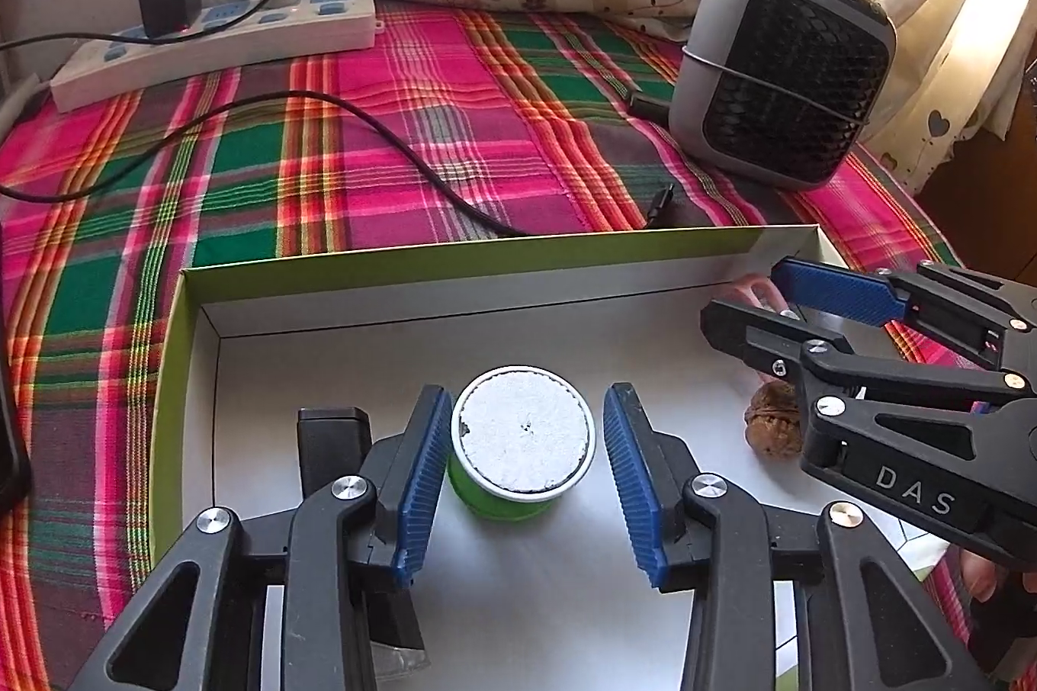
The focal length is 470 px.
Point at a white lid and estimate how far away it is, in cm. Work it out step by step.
Pixel: (523, 438)
Opposite edges: (452, 433), (595, 433)
Span in pixels = 595 - 452 = 143 px
Physical span ≈ 3.4 cm
Depth = focal length * physical span / span in pixels = 470 * 3.4 / 143 = 11.2 cm
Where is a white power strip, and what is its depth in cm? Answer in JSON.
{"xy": [222, 38], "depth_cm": 22.7}
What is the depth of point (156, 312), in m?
0.133
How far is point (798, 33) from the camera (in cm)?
18.3
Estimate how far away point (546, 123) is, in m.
0.246
